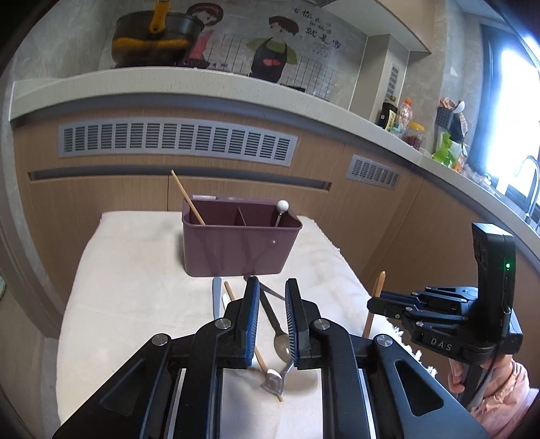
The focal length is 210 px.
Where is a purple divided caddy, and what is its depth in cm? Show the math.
Position in the image: (239, 241)
Edge pixels: (183, 236), (296, 236)
Span in the image = 296 - 183 = 113 px
Real span ≈ 17.5 cm
Depth = focal length · real span / span in the image = 210 · 17.5 / 113 = 32.5 cm
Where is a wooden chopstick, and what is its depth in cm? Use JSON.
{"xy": [184, 194], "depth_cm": 30.9}
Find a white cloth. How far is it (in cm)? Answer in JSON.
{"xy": [132, 291], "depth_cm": 25.4}
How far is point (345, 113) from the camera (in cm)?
43.9
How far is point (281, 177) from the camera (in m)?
0.527
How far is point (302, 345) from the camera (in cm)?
6.9
